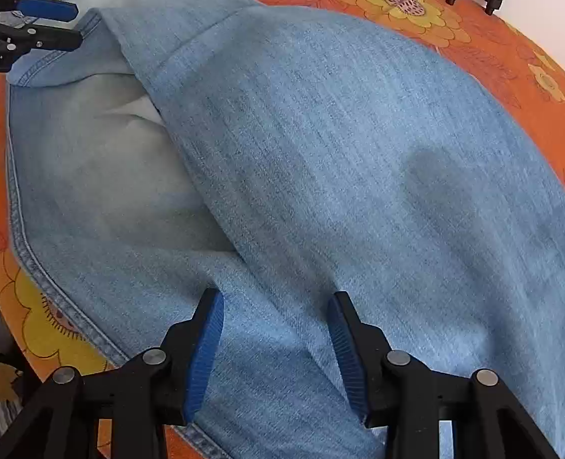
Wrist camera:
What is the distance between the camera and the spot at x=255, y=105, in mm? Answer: Approx. 144mm
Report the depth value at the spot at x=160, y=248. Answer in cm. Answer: Approx. 13.7cm
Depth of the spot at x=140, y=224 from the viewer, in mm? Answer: Approx. 144mm
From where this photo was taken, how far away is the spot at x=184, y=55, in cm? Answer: Approx. 16.8cm
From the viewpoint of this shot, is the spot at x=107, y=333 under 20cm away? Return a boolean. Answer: True
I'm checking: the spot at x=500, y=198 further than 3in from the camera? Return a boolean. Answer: True
